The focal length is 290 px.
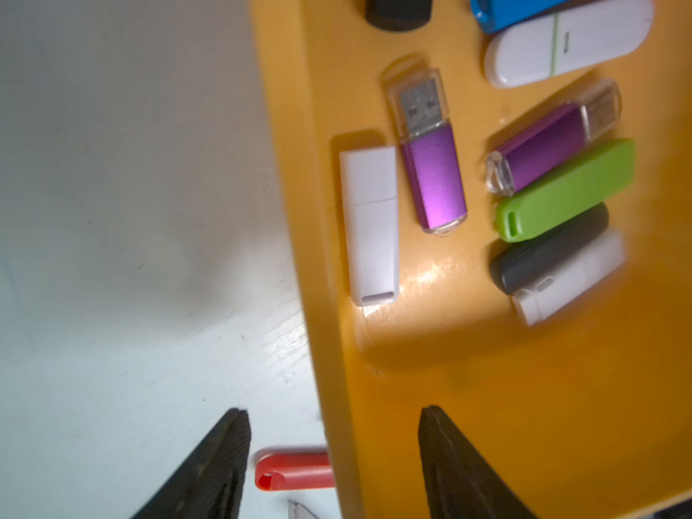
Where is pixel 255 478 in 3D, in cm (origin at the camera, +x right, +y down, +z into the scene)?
(-4.6, 10.4, 14.8)

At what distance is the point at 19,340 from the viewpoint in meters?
0.101

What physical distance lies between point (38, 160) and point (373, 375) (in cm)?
13.8

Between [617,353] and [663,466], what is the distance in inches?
1.63

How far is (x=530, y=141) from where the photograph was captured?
0.104m

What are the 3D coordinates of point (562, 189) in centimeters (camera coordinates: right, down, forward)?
(8.2, -2.5, 11.2)

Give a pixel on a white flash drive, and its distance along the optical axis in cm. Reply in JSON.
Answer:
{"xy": [371, 225], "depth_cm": 10.6}

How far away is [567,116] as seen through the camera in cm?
10.3

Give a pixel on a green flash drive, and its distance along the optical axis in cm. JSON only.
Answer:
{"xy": [565, 188], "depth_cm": 11.2}

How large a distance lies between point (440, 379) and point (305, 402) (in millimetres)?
66

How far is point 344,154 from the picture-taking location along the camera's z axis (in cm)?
9.6

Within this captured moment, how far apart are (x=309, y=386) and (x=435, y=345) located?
2.44 inches

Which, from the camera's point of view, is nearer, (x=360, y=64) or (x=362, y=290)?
(x=360, y=64)

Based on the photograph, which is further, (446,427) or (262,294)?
(262,294)

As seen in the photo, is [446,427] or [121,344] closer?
[446,427]

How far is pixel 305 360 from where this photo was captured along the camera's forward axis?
0.430 feet

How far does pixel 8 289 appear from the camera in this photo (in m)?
0.094

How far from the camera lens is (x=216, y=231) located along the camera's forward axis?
0.101m

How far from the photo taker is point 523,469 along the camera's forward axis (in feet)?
0.372

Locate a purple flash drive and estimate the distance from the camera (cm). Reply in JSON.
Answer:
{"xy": [431, 175], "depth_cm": 10.1}
